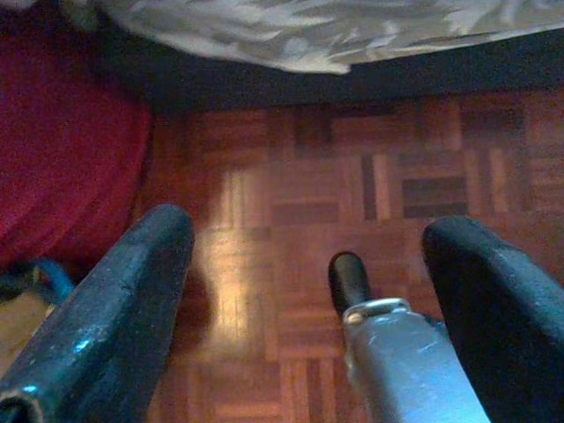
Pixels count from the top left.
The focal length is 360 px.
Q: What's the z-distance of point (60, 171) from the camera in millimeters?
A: 477 mm
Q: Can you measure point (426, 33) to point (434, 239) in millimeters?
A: 444 mm
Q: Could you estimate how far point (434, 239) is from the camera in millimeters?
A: 95 mm
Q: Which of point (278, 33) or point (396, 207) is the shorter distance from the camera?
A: point (278, 33)
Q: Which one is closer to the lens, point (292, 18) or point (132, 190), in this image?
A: point (292, 18)
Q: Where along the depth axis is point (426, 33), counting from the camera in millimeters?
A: 445 mm
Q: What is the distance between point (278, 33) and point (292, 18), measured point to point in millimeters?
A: 25 mm
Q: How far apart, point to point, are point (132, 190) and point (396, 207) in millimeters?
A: 490 mm
